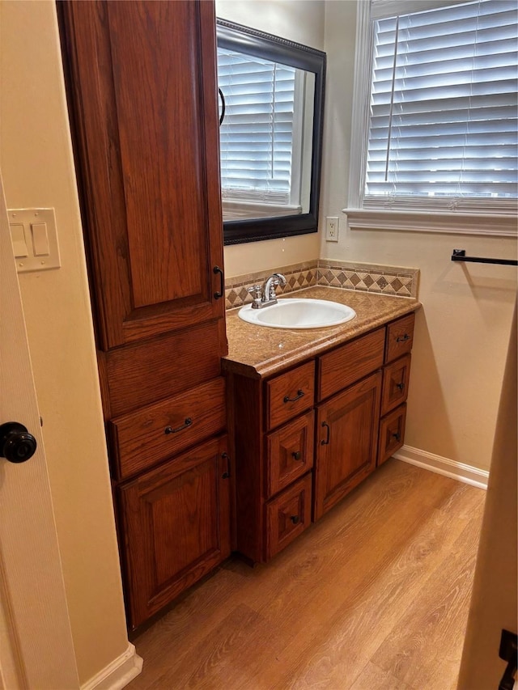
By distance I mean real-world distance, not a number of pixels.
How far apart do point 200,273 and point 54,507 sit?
27.9 inches

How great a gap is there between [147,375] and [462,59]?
174 cm

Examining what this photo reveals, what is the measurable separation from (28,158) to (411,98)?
1.73 metres

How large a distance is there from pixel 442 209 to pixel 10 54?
1762 mm

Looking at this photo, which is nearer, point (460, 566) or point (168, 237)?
point (168, 237)

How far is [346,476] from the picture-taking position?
2.17 m

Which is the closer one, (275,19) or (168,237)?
(168,237)

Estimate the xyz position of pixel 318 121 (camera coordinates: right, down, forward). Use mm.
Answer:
(272, -1020, 2393)

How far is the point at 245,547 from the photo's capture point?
183 centimetres

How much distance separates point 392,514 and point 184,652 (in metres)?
1.03

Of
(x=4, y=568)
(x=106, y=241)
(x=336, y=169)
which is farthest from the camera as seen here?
(x=336, y=169)

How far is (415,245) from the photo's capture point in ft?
7.68

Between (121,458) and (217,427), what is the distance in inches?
14.5

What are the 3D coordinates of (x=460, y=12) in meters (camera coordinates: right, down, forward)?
(0.77, -1.28, 2.01)

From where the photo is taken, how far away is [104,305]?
4.09 ft

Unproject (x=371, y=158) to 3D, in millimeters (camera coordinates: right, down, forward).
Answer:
(506, -844, 2363)

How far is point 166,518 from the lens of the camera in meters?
1.55

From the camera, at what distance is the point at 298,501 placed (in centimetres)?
191

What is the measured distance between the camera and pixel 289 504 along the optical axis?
6.11 ft

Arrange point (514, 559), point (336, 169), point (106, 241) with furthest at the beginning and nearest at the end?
point (336, 169)
point (106, 241)
point (514, 559)

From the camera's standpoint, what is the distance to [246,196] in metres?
2.15

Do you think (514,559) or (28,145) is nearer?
(514,559)

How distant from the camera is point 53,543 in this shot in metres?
1.07
